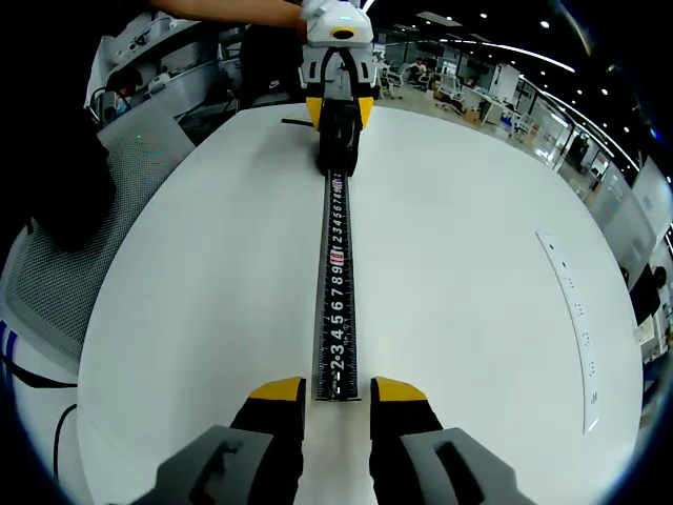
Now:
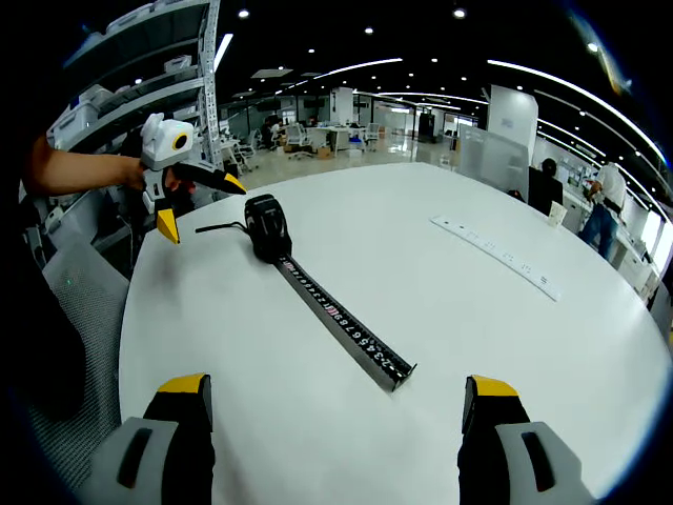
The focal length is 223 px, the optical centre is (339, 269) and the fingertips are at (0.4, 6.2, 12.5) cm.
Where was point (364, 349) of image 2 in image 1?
[326, 330]
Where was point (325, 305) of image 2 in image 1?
[335, 248]
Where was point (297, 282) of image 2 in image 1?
[329, 205]
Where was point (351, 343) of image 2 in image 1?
[320, 314]
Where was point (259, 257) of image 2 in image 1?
[316, 163]
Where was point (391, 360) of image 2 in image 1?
[345, 366]
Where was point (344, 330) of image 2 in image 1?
[327, 291]
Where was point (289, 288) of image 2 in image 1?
[320, 208]
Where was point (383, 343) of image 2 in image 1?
[354, 337]
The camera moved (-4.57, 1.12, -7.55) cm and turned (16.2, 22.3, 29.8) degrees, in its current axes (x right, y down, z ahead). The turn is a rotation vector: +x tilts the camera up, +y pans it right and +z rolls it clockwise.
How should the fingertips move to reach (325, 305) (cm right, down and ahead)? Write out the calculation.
Same point in image 1: (335, 248)
Lens distortion: small
With the camera's turn undone = (335, 248) rotated by (-16.2, -22.3, -29.8) degrees = (252, 340)
Disparity in x = 252 − 325 = -73 px
Pixels from centre = 252 − 339 = -87 px
Depth = (focal length × move right − pixels from centre × move ahead) / disparity = (223 × (-4.57) − (-87) × (-7.55)) / (-73) = (-1019.11 − 656.85) / (-73) = -1675.96 / (-73) = 23.0 cm
Right of the camera = (x − centre x) × depth / focal length = (325 − 339) × 23.0 / 223 = -1.4 cm
Down from the camera = (y − centre y) × depth / focal length = (305 − 269) × 23.0 / 223 = 3.7 cm
Offset = (right, down, depth) − fingertips = (-1.4, 3.7, 23.0) − (0.4, 6.2, 12.5) = (-1.8, -2.5, 10.5) cm
Between the fingers? no
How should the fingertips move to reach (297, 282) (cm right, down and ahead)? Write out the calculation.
Same point in image 1: (329, 205)
Lens distortion: small
With the camera's turn undone = (329, 205) rotated by (-16.2, -22.3, -29.8) degrees = (223, 302)
Disparity in x = 223 − 297 = -74 px
Pixels from centre = 223 − 339 = -116 px
Depth = (focal length × move right − pixels from centre × move ahead) / disparity = (223 × (-4.57) − (-116) × (-7.55)) / (-74) = (-1019.11 − 875.8) / (-74) = -1894.91 / (-74) = 25.6 cm
Right of the camera = (x − centre x) × depth / focal length = (297 − 339) × 25.6 / 223 = -4.8 cm
Down from the camera = (y − centre y) × depth / focal length = (282 − 269) × 25.6 / 223 = 1.5 cm
Offset = (right, down, depth) − fingertips = (-4.8, 1.5, 25.6) − (0.4, 6.2, 12.5) = (-5.2, -4.7, 13.1) cm
Between the fingers? no
